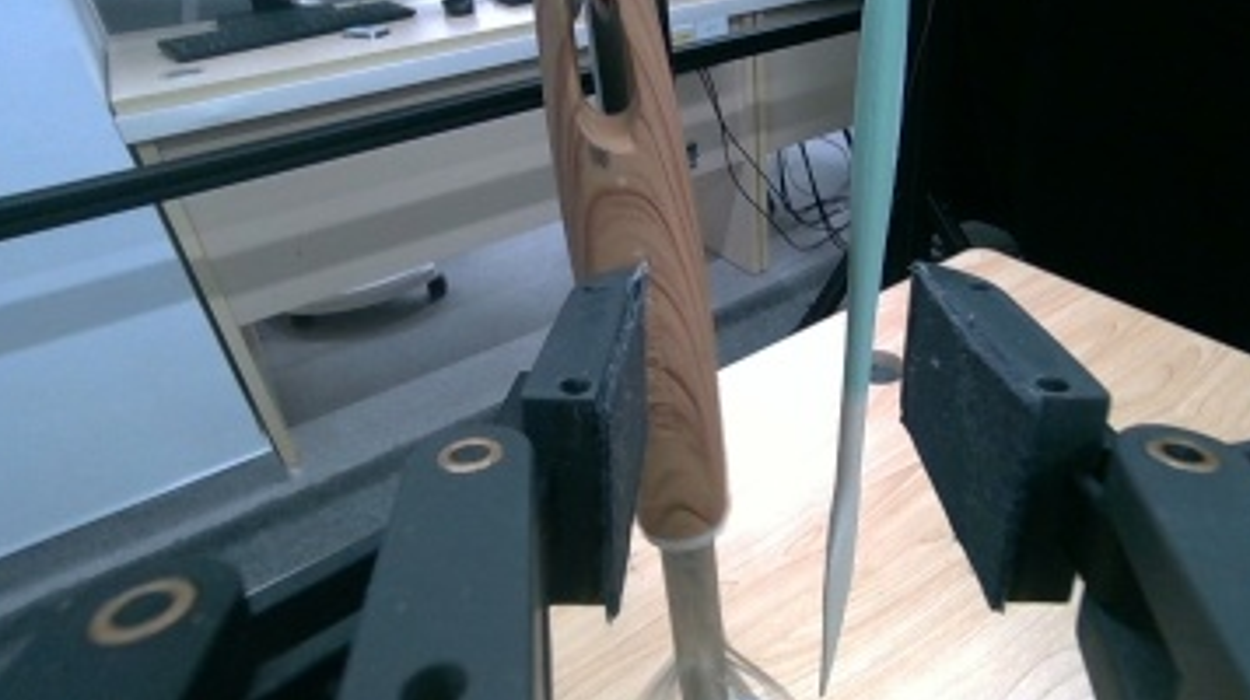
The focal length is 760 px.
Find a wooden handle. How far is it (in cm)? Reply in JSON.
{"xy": [617, 152], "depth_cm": 12.1}
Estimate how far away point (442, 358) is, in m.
1.726
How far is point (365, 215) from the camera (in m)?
1.370
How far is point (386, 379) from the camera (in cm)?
167.1
